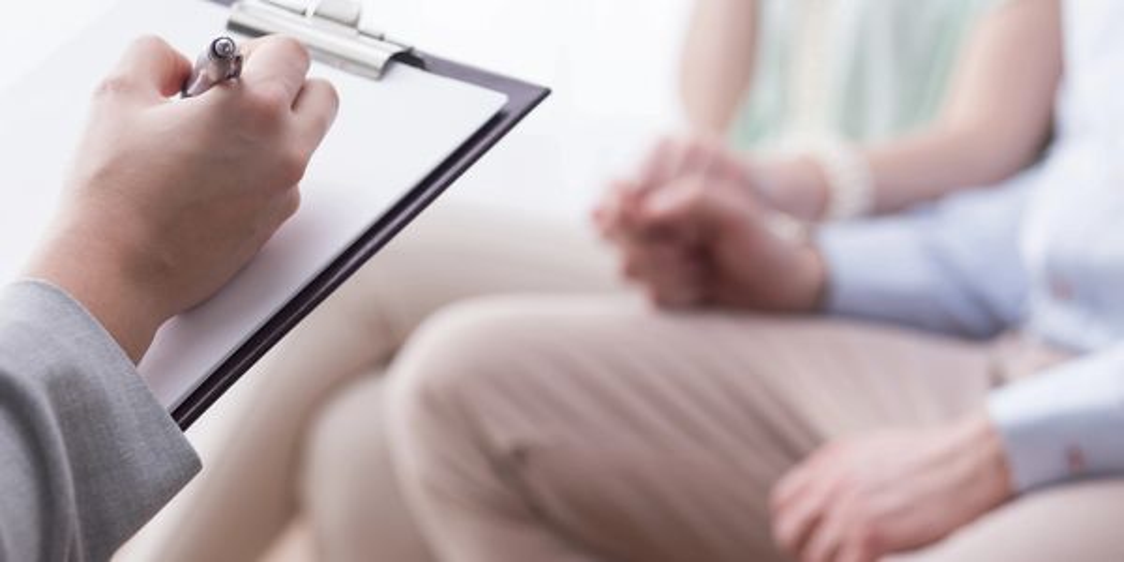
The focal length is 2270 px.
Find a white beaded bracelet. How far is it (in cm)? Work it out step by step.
Pixel: (845, 180)
Edges: (832, 143), (858, 216)
Span in pixels = √((858 − 832)² + (216 − 143)²) = 77 px
Physical span ≈ 7.5 cm
Depth = focal length × physical span ÷ span in pixels = 2270 × 7.5 ÷ 77 = 221.1 cm
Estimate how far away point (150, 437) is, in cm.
144.4
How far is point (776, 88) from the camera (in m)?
2.335
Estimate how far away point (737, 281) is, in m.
2.095
